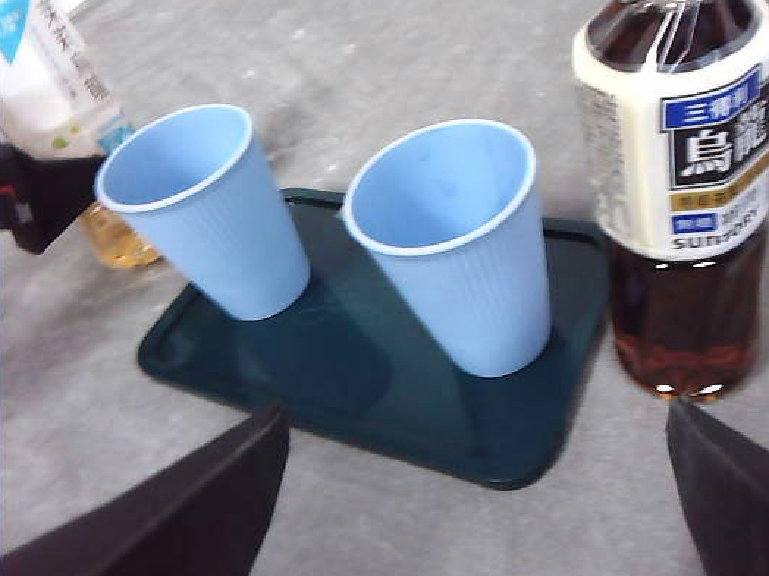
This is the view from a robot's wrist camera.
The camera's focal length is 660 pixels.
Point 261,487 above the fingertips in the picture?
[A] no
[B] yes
A

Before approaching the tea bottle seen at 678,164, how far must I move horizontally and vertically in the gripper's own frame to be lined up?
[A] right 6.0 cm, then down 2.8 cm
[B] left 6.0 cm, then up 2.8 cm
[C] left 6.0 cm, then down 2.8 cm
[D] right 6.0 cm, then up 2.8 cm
D

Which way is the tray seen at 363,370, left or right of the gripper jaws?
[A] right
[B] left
B

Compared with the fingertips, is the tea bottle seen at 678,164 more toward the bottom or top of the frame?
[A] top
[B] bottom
A

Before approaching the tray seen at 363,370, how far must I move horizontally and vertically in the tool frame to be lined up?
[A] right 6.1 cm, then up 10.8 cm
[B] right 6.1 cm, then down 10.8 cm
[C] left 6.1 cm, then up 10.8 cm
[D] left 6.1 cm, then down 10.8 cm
D

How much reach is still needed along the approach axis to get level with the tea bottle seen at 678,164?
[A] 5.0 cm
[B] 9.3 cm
B

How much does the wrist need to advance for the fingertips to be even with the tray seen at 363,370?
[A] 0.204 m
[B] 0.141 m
A

